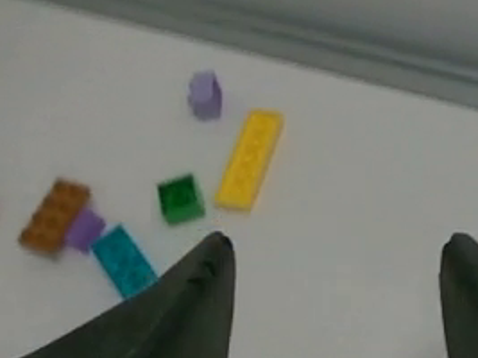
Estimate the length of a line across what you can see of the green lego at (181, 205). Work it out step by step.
Physical span ≈ 3.8 cm
Opposite edges: (173, 179), (187, 221)
Span in pixels = √((187 - 173)² + (221 - 179)²) = 44 px
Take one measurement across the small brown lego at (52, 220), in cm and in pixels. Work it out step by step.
Physical span ≈ 6.3 cm
Opposite edges: (35, 251), (74, 182)
Span in pixels = √((74 - 35)² + (251 - 182)²) = 79 px
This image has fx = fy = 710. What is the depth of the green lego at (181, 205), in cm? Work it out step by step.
Depth = focal length × physical span / span in pixels = 710 × 3.8 / 44 = 61.3 cm
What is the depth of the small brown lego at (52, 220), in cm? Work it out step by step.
Depth = focal length × physical span / span in pixels = 710 × 6.3 / 79 = 56.6 cm
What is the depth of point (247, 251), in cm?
55.9
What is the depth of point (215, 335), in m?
0.125
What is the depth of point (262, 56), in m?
0.689
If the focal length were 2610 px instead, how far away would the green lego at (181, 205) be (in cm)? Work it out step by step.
Depth = focal length × physical span / span in pixels = 2610 × 3.8 / 44 = 225.4 cm
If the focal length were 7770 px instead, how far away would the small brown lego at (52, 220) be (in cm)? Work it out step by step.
Depth = focal length × physical span / span in pixels = 7770 × 6.3 / 79 = 619.6 cm
